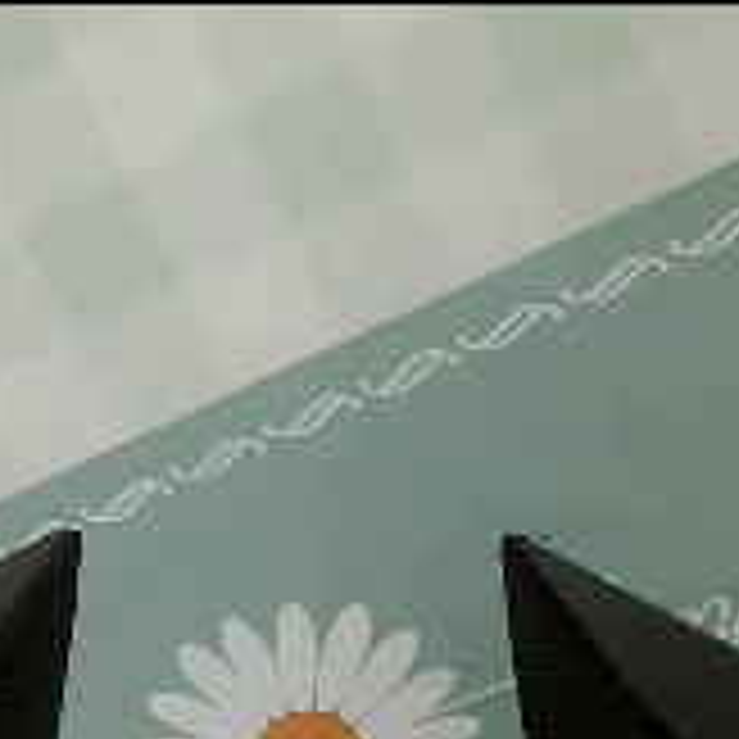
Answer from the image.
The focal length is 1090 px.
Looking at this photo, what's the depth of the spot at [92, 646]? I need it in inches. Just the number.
14.8

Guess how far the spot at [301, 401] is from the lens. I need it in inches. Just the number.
14.1

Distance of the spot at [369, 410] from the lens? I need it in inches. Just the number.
14.2

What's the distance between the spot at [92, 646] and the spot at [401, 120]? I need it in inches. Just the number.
8.2

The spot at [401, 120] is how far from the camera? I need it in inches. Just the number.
13.4

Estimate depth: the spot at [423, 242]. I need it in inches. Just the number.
13.7

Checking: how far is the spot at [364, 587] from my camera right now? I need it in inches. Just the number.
14.7

